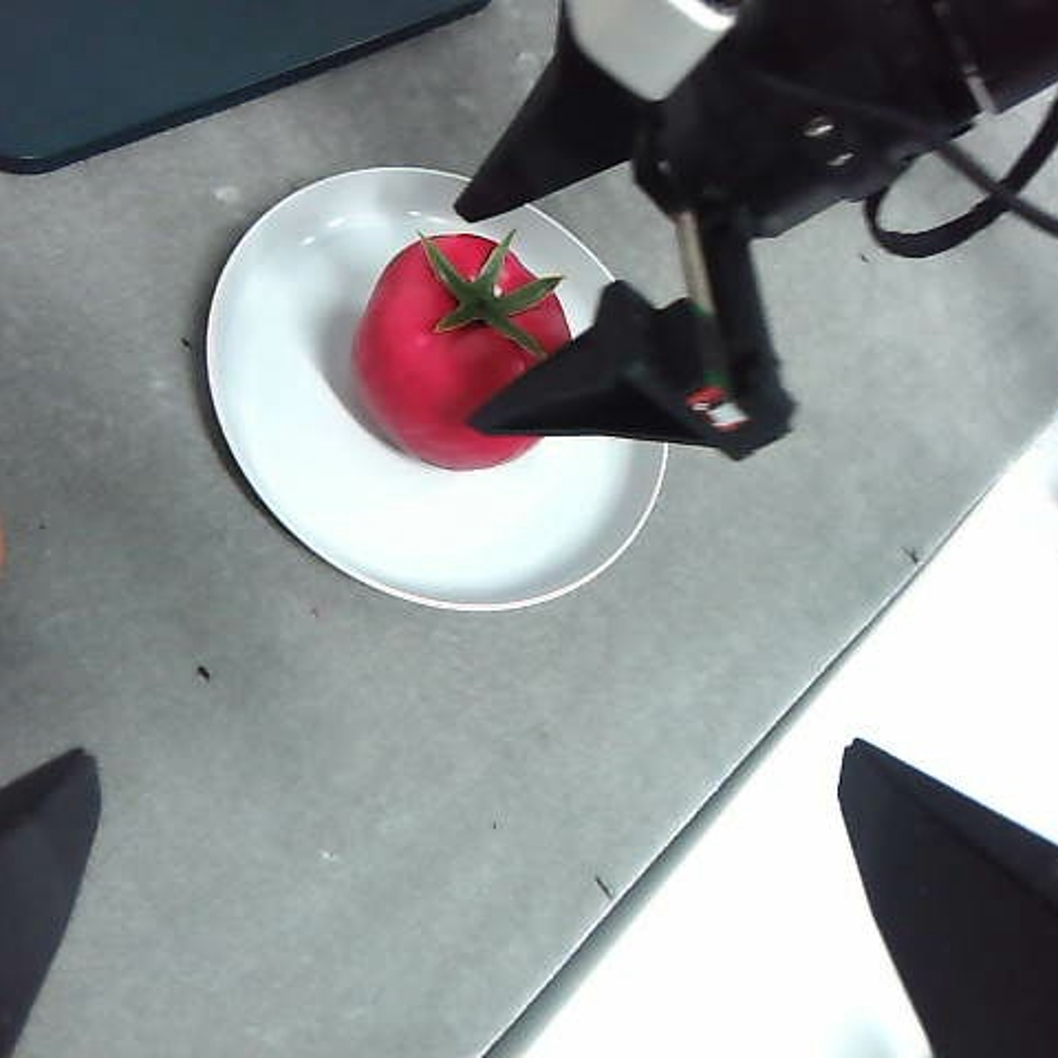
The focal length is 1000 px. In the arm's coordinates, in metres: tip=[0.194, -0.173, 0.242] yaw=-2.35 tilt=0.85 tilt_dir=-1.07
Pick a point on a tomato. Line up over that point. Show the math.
Tomato: pixel (459, 320)
Going straight down, the gripper lands at: (259, 914)
Offset right in the image ≈ 0.041 m
Offset up in the image ≈ 0.180 m
Image right, in the arm's axes = (cos(yaw), sin(yaw)) = (cos(-2.35), sin(-2.35)) = (-0.703, -0.711)
Image up, in the arm's axes = (-sin(yaw), cos(yaw)) = (0.711, -0.703)
Move = offset right × image right + offset up × image up = 0.041 × (-0.703, -0.711) + 0.180 × (0.711, -0.703) = (0.099, -0.156) m
Target = tip + move = (0.194, -0.173) + (0.099, -0.156) = (0.293, -0.329) m
Distance to move = √(0.099² + (-0.156)²) = 0.185 m
Lined up before moving (within 0.02 m)? 0.185 ≥ 0.02, so no
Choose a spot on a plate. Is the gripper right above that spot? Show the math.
Plate: pixel (503, 538)
Going straight down, the gripper lands at: (259, 914)
Offset right in the image ≈ 0.081 m
Offset up in the image ≈ 0.136 m
Image right, in the arm's axes = (cos(yaw), sin(yaw)) = (cos(-2.35), sin(-2.35)) = (-0.703, -0.711)
Image up, in the arm's axes = (-sin(yaw), cos(yaw)) = (0.711, -0.703)
Move = offset right × image right + offset up × image up = 0.081 × (-0.703, -0.711) + 0.136 × (0.711, -0.703) = (0.040, -0.153) m
Target = tip + move = (0.194, -0.173) + (0.040, -0.153) = (0.234, -0.326) m
Distance to move = √(0.040² + (-0.153)²) = 0.158 m
Lined up (within 0.02 m)? 0.158 ≥ 0.02, so no
